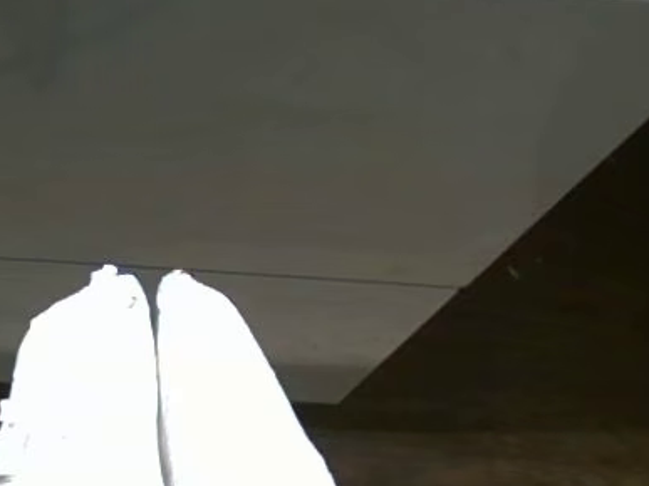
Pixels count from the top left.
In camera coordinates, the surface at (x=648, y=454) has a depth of 0.938 m.
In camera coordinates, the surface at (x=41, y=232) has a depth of 0.500 m.
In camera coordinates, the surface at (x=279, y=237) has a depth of 0.512 m.
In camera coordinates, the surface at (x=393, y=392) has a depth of 0.904 m.
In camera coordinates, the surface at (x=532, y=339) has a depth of 0.949 m.
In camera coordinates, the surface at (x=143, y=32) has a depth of 0.354 m.
